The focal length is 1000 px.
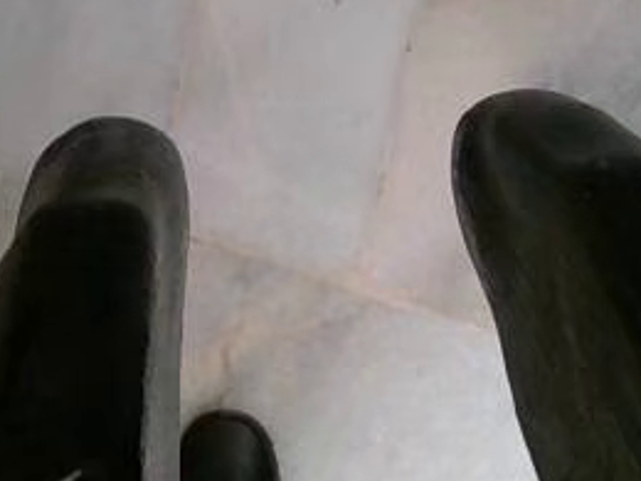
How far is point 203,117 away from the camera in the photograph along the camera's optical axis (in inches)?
26.35

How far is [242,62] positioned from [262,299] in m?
0.161

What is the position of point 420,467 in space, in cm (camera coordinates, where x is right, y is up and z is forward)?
(6.3, -14.6, 66.5)

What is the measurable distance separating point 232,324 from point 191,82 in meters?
0.166

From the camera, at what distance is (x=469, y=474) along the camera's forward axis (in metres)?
0.666

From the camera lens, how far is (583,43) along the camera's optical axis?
0.688 meters

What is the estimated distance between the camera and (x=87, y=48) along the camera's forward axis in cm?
66.7

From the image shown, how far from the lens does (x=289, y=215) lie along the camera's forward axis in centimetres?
66.9

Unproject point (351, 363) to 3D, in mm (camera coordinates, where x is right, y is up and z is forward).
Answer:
(19, -81, 666)

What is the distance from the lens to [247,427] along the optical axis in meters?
0.654

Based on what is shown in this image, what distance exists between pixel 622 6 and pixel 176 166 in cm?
64.9

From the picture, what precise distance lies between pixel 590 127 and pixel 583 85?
0.624 metres

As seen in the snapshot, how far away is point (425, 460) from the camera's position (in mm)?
666

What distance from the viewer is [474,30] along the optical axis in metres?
0.683

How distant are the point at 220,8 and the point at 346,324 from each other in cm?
23.1

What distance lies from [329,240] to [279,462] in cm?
14.8

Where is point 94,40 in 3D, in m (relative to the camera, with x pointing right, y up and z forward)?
(-0.156, 0.137, 0.667)

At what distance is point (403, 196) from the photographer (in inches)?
26.54
